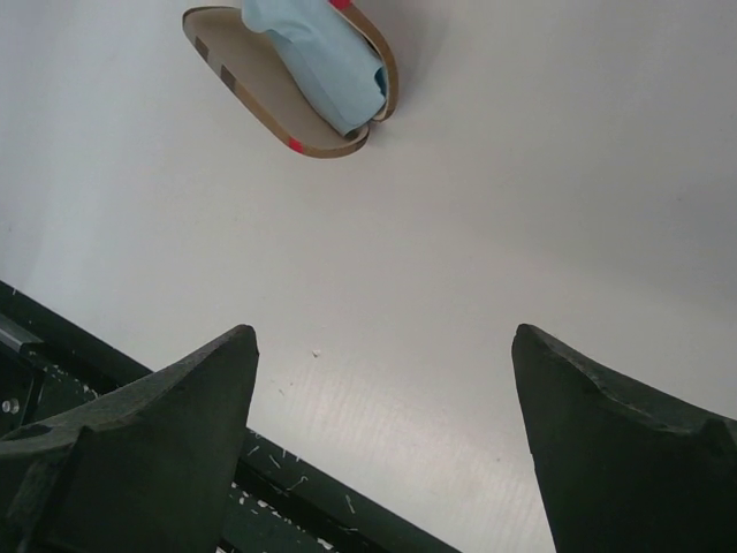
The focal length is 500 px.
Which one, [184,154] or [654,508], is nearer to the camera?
[654,508]

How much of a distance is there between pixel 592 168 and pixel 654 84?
0.053 metres

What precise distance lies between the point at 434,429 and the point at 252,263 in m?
0.172

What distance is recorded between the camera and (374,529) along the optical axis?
1.023 feet

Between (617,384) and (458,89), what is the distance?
0.248 metres

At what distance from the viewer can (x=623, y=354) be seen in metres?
0.253

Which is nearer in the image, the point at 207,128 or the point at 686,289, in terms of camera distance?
the point at 686,289

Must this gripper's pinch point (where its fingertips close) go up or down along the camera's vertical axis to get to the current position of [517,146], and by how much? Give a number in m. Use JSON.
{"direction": "up", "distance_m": 0.093}

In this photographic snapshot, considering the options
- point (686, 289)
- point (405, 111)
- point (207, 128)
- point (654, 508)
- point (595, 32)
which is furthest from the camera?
point (207, 128)

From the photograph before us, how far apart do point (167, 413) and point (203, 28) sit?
0.316 metres

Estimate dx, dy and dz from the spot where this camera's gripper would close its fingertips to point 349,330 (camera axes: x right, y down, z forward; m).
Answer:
(-0.017, 0.018, 0.175)

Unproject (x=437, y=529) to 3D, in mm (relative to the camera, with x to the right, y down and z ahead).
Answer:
(41, 150, 291)

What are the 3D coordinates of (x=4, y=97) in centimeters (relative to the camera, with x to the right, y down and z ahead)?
(-36.0, -17.7, 50.2)

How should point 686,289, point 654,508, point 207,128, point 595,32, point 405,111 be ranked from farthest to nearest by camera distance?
point 207,128, point 405,111, point 595,32, point 686,289, point 654,508

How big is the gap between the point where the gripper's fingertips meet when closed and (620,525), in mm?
82

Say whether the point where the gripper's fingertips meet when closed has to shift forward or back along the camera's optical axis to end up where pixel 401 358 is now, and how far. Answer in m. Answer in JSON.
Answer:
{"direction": "forward", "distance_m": 0.158}

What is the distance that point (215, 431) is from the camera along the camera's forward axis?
114 millimetres

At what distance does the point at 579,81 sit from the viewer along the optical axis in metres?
0.272

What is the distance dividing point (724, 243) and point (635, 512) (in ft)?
0.716

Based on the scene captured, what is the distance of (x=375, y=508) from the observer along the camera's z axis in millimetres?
314

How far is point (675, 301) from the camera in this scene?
0.245m

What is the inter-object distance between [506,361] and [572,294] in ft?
0.173

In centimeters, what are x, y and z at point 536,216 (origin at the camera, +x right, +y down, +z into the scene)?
(9.6, -3.4, 27.7)

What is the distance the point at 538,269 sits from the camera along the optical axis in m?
0.275

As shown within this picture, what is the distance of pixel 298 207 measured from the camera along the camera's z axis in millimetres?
346

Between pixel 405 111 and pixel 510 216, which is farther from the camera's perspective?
pixel 405 111

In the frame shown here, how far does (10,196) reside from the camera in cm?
48.7
